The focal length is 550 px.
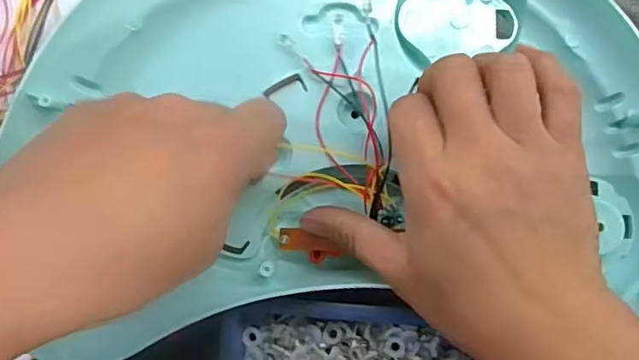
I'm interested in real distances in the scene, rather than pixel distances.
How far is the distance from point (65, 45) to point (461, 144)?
0.19 meters

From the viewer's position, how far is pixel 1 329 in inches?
6.70

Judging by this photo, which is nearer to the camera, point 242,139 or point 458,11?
point 242,139

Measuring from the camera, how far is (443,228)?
0.712ft

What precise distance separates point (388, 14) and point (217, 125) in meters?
0.14

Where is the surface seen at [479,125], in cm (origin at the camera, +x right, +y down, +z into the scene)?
(6.7, -2.3, 22.4)

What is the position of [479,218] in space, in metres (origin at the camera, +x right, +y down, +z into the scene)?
(0.062, 0.014, 0.213)

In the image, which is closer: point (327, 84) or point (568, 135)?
point (568, 135)

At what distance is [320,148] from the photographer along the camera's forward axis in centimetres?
29.1

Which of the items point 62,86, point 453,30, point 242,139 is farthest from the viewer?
point 453,30

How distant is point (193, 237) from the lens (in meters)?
0.20

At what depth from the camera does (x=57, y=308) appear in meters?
0.18

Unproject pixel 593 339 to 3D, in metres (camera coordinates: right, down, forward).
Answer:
(0.101, 0.058, 0.202)

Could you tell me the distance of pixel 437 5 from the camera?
29.7cm

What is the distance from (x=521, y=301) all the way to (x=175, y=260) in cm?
12.8

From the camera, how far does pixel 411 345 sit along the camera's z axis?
0.910 feet

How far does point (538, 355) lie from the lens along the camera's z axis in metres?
0.21

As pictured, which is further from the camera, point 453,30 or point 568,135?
point 453,30

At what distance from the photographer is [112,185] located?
18.6 centimetres

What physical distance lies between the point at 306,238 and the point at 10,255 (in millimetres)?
148

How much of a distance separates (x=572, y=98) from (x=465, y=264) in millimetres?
86

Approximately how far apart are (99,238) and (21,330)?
0.110 feet

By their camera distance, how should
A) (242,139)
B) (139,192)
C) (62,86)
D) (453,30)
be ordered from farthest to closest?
(453,30) → (62,86) → (242,139) → (139,192)
